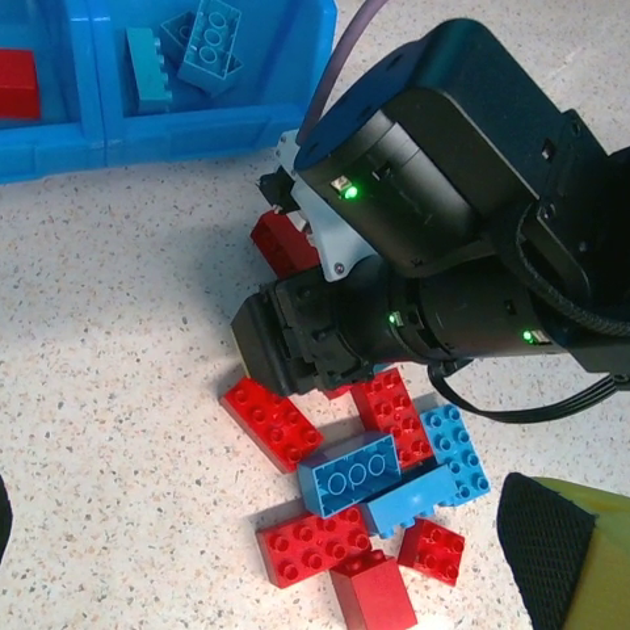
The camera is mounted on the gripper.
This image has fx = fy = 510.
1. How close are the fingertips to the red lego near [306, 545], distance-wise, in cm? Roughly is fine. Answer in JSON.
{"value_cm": 23}
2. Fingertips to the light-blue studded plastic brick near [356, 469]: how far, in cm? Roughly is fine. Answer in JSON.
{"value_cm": 25}
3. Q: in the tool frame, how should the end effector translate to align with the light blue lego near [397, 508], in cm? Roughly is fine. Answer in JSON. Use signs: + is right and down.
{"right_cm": 9, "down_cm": 17}
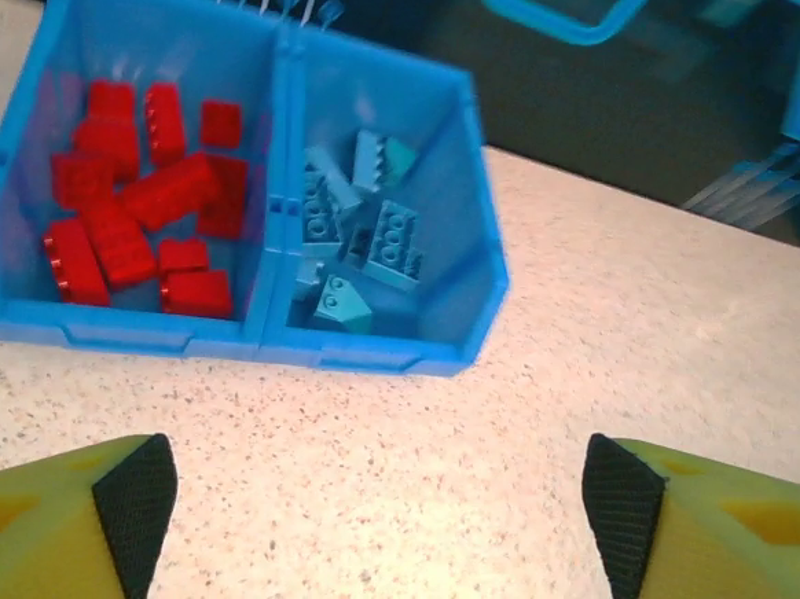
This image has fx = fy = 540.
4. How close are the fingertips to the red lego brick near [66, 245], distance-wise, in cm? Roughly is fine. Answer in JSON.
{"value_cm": 31}
